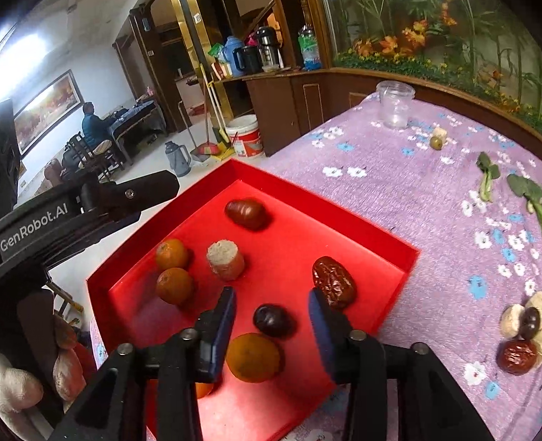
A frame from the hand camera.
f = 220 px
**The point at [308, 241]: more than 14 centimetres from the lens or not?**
Yes

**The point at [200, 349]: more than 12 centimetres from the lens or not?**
No

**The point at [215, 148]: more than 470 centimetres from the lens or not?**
No

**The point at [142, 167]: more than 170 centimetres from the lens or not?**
Yes

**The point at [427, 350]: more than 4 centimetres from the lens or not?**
Yes

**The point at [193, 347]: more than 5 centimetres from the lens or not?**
Yes

